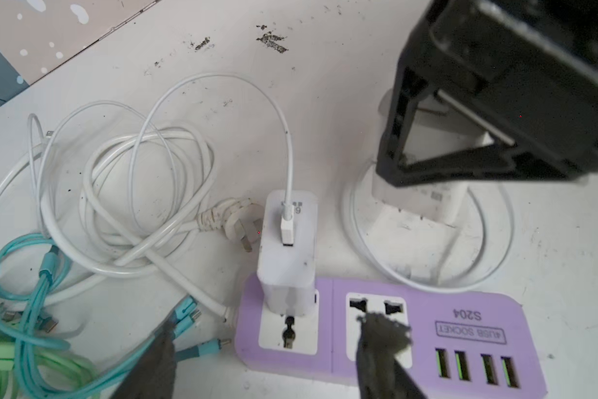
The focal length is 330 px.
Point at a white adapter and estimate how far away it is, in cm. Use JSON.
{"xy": [285, 262], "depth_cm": 16.3}
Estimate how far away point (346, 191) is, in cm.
27.3
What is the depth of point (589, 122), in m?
0.076
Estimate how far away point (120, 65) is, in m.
0.424
